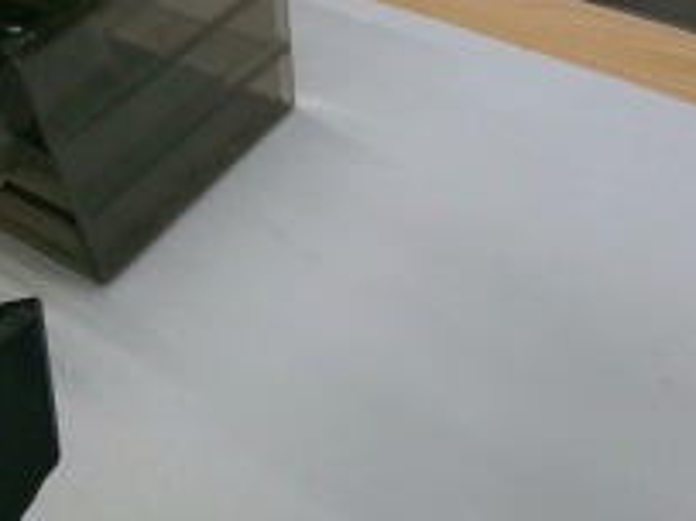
Comparing the point at (186, 145) with the box located at (73, 53), the object at greater depth is the point at (186, 145).
The estimated distance from the point at (204, 77) to the point at (186, 145) is 28 mm.
The Euclidean distance from the point at (522, 368) to the box located at (73, 53) measures 181 mm.
Of the point at (653, 210) and the point at (522, 368), the more remote from the camera is the point at (653, 210).
